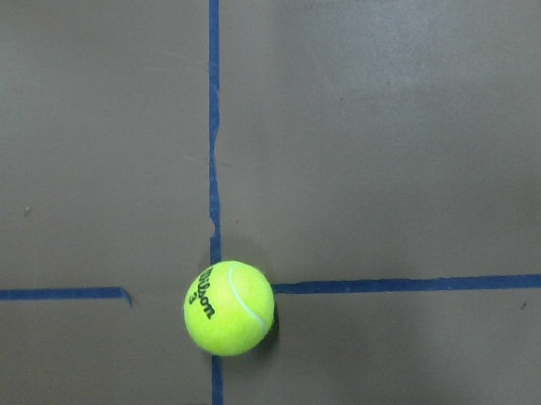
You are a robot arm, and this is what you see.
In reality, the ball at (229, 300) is 6.6 cm wide.
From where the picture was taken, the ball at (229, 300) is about 31.0 cm away.
